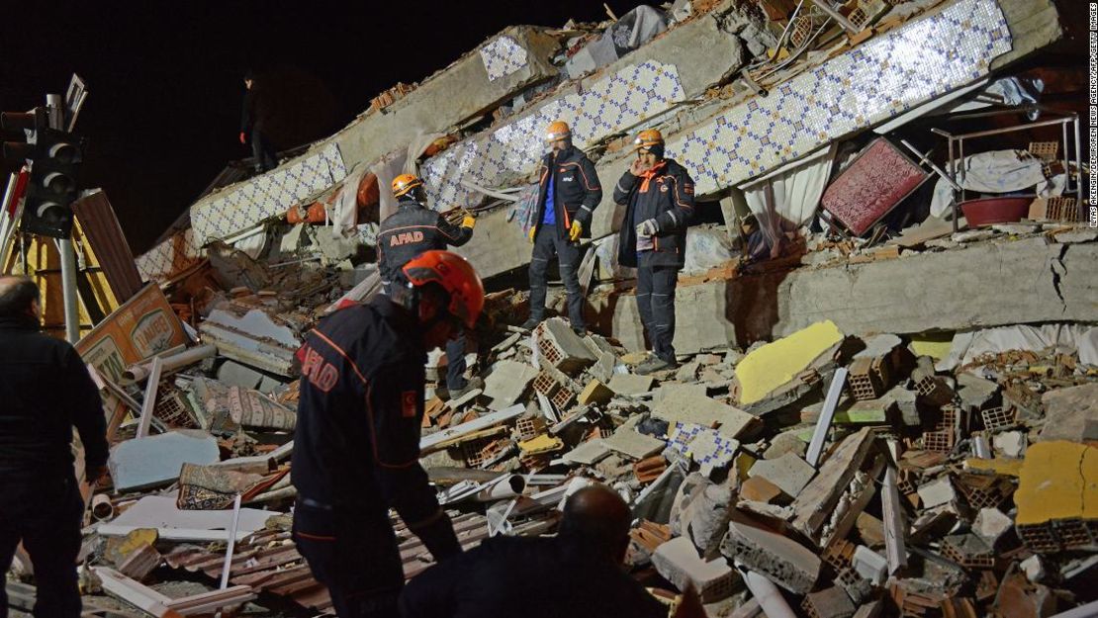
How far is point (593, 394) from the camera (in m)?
8.180
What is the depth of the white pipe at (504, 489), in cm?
650.8
